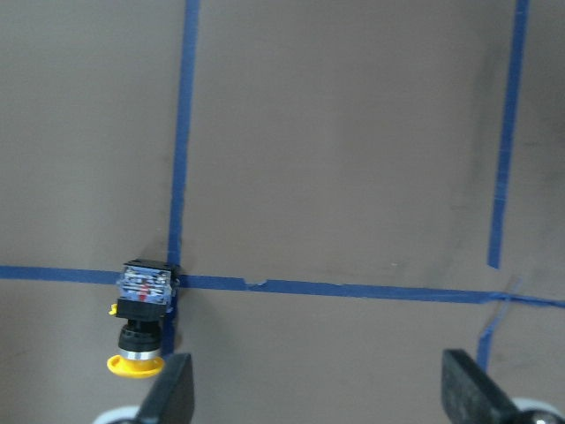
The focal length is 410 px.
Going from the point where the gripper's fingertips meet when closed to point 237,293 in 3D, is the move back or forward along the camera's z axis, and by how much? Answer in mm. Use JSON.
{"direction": "forward", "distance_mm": 150}

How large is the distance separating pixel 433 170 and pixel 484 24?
11.3cm

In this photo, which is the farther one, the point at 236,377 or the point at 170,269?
the point at 236,377

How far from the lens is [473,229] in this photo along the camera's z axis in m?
0.31

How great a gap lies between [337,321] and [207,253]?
0.11m

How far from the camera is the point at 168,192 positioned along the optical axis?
0.998 feet

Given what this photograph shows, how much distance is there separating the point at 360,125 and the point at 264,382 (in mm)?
208

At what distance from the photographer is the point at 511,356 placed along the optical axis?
1.046 feet

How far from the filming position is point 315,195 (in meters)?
0.31

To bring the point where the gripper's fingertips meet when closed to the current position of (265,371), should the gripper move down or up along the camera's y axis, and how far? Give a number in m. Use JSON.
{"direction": "down", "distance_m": 0.064}

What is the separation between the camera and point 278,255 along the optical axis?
30.9 cm

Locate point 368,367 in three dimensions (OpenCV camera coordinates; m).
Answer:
(0.066, 0.119, 0.316)

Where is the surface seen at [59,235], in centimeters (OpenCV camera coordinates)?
(-16.7, 1.6, 30.5)

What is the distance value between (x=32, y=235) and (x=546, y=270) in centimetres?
39.1

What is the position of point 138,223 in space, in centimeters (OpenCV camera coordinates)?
(-10.8, 0.7, 30.5)

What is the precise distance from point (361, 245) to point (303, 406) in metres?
0.13

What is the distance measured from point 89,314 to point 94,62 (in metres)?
0.19

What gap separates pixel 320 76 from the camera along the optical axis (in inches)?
11.85

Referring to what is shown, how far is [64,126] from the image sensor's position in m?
0.30

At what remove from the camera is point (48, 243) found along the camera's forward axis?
1.000 feet

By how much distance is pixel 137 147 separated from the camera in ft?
0.99

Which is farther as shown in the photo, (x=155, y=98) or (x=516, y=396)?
(x=516, y=396)

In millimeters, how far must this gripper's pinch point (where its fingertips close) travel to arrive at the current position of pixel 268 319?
155

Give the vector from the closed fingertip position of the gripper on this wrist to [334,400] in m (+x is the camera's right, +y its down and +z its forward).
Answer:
(0.027, 0.087, 0.157)
